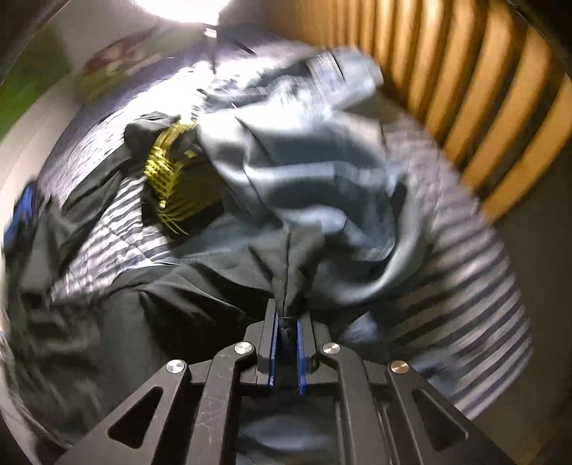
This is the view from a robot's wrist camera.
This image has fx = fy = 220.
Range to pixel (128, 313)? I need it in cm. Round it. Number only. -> 15
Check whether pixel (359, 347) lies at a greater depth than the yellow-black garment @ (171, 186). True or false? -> false
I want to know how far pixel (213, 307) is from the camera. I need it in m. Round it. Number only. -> 0.14
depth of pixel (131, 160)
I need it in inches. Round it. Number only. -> 11
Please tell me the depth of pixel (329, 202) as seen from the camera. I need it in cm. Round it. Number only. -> 17
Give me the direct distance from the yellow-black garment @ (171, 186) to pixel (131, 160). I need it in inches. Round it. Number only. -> 8
